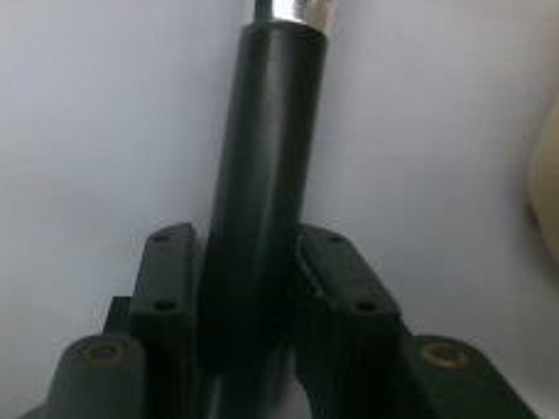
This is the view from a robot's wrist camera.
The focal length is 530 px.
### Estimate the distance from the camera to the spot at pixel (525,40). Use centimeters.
Approx. 11.9 cm

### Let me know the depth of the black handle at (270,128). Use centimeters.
Approx. 8.1 cm

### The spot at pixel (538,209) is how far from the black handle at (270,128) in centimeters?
Approx. 6.0 cm

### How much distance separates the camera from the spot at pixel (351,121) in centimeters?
Approx. 11.4 cm

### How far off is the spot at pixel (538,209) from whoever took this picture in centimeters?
Approx. 11.1 cm

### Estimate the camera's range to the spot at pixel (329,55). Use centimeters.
Approx. 11.4 cm

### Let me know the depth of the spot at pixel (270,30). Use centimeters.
Approx. 8.1 cm

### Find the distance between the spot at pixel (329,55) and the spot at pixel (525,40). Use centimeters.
Approx. 4.0 cm

